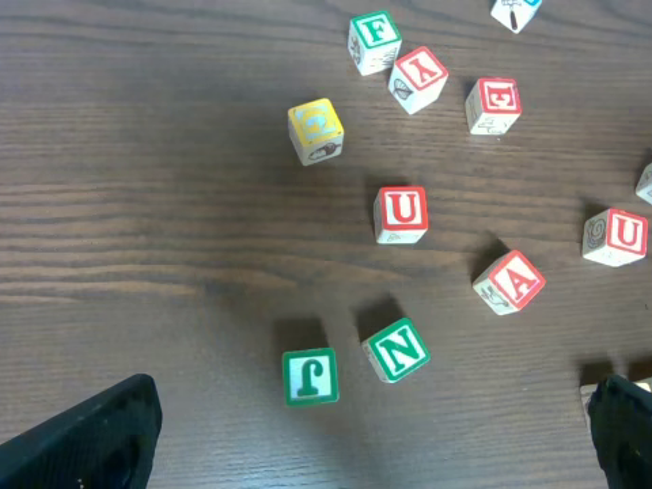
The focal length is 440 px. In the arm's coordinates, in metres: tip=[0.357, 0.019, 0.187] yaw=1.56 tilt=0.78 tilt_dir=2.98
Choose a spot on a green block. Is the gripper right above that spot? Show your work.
Green block: at (309, 364)
Going straight down, the gripper lands at: (326, 393)
Offset right in the picture ≈ -0.010 m
Offset up in the picture ≈ 0.016 m
Picture right, in the arm's axes = (cos(yaw), sin(yaw)) = (cos(1.56), sin(1.56)) = (0.011, 1.000)
Picture up, in the arm's axes = (-sin(yaw), cos(yaw)) = (-1.000, 0.011)
Move = offset right × picture right + offset up × picture up = -0.010 × (0.011, 1.000) + 0.016 × (-1.000, 0.011) = (-0.016, -0.010) m
New position = tip + move = (0.357, 0.019) + (-0.016, -0.010) = (0.341, 0.009) m
Distance to move = √((-0.016)² + (-0.010)²) = 0.019 m
Lined up (within 0.02 m)? 0.019 < 0.02, so yes
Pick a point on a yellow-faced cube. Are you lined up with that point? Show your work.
Yellow-faced cube: at (315, 124)
Going straight down, the gripper lands at: (326, 393)
Offset right in the picture ≈ -0.014 m
Offset up in the picture ≈ 0.172 m
Picture right, in the arm's axes = (cos(yaw), sin(yaw)) = (cos(1.56), sin(1.56)) = (0.011, 1.000)
Picture up, in the arm's axes = (-sin(yaw), cos(yaw)) = (-1.000, 0.011)
Move = offset right × picture right + offset up × picture up = -0.014 × (0.011, 1.000) + 0.172 × (-1.000, 0.011) = (-0.172, -0.012) m
New position = tip + move = (0.357, 0.019) + (-0.172, -0.012) = (0.185, 0.007) m
Distance to move = √((-0.172)² + (-0.012)²) = 0.172 m
Lined up (within 0.02 m)? 0.172 ≥ 0.02, so no
